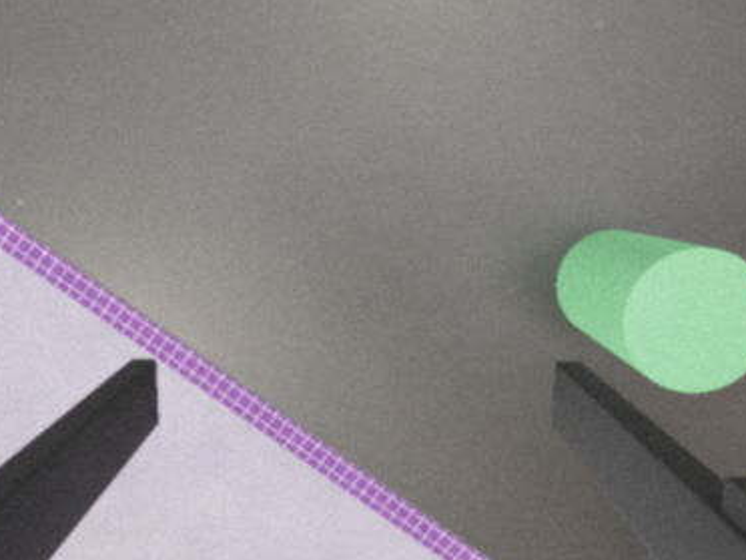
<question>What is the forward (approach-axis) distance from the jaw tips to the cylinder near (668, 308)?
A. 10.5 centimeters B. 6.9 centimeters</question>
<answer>B</answer>
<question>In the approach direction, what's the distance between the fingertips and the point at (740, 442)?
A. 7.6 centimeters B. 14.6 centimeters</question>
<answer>B</answer>
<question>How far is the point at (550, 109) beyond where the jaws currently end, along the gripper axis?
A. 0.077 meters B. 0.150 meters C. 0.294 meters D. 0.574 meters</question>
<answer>B</answer>
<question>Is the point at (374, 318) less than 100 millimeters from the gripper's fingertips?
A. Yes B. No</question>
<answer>B</answer>
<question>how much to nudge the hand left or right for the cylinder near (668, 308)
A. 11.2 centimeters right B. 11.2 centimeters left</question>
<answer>A</answer>
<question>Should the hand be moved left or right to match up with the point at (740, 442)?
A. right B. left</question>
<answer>A</answer>
